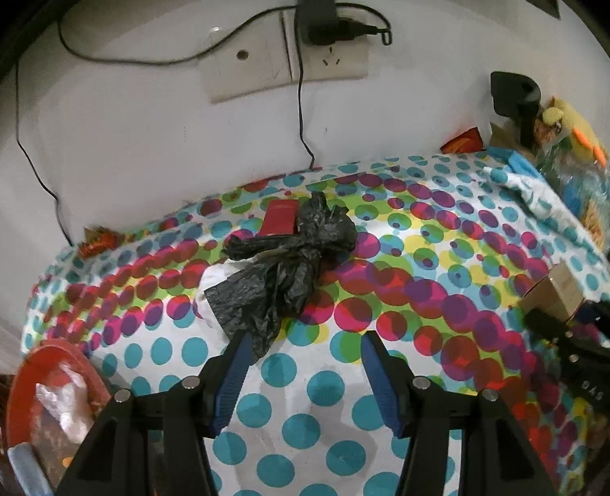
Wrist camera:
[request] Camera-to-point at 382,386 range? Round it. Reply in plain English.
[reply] That's 8 cm.
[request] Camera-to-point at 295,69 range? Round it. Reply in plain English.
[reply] That's 20 cm.
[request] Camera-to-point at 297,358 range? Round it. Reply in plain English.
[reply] That's 15 cm.
